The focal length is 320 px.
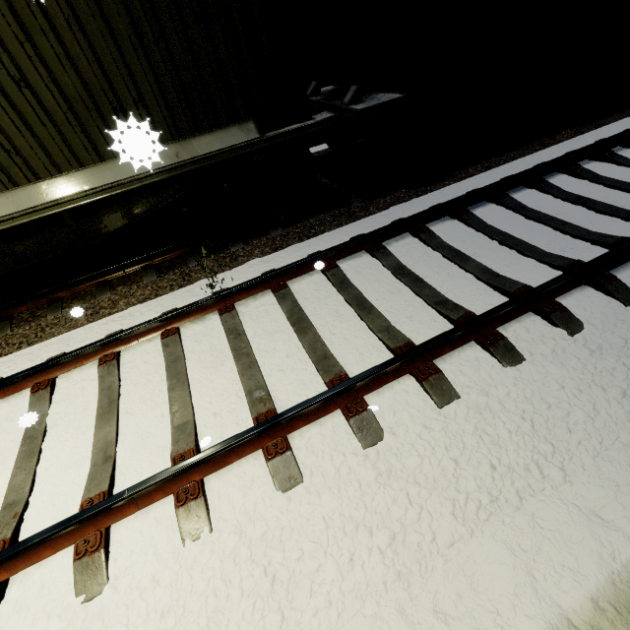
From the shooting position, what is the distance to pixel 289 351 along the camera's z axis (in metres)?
3.57

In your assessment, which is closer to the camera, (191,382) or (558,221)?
(191,382)

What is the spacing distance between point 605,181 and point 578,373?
4.01m

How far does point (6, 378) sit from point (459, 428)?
490cm

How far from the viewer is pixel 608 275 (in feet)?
11.0

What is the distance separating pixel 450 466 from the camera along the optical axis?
8.04ft

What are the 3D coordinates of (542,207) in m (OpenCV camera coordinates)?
(3.47, -1.64, 4.80)

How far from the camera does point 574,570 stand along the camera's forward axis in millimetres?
1989

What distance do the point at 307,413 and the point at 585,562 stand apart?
6.79 ft

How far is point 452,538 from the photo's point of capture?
2180mm

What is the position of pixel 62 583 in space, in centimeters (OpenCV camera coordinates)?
(-183, 194, 228)

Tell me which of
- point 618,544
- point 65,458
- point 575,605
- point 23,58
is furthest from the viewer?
point 23,58

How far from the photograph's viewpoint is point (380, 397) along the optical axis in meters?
2.91

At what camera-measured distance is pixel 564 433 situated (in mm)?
2516

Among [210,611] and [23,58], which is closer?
[210,611]

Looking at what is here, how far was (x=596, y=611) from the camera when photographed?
1849mm

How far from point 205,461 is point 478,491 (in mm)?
2137

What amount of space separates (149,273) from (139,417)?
2.96 meters

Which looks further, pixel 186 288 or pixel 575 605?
pixel 186 288

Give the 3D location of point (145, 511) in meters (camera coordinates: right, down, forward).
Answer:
(-1.38, 1.59, 2.55)

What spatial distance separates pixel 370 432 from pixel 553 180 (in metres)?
5.44

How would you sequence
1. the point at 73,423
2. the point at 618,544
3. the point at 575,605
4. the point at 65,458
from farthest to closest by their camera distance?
1. the point at 73,423
2. the point at 65,458
3. the point at 618,544
4. the point at 575,605

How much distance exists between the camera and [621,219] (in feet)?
13.9
